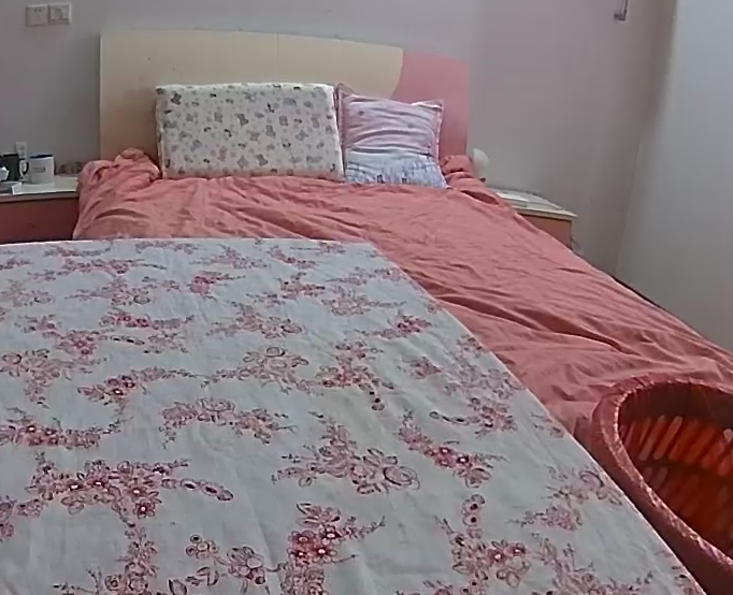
(1) In this picture, how far from the camera is point (293, 111)? No need to be exact.
Solution: Roughly 2.4 m.
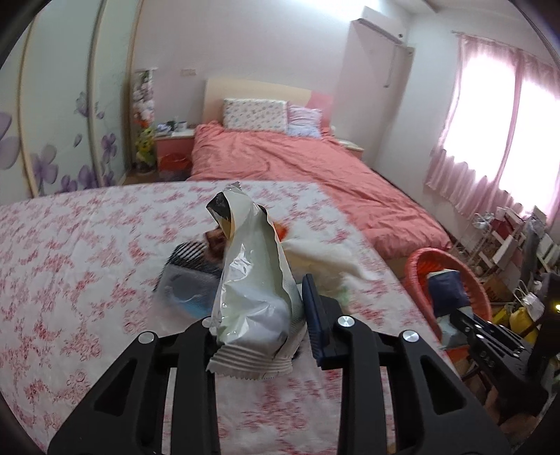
(2) In this picture, how far from the camera is the crumpled silver-white snack wrapper located at (252, 280)? No need to be exact.
Solution: Roughly 0.1 m.
